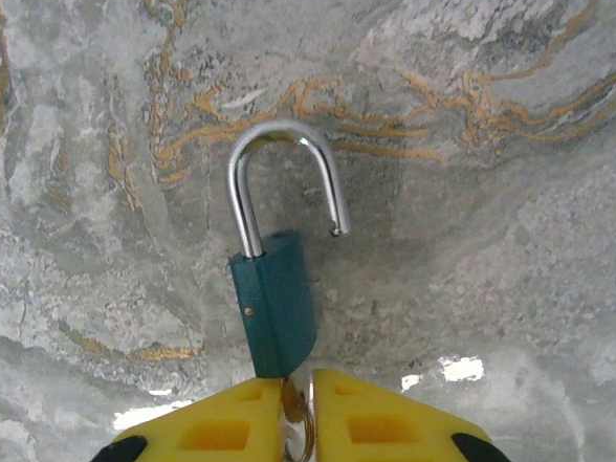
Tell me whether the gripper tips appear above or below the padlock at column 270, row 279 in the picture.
below
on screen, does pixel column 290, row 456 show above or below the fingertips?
below
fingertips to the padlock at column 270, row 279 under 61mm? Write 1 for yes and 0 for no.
1
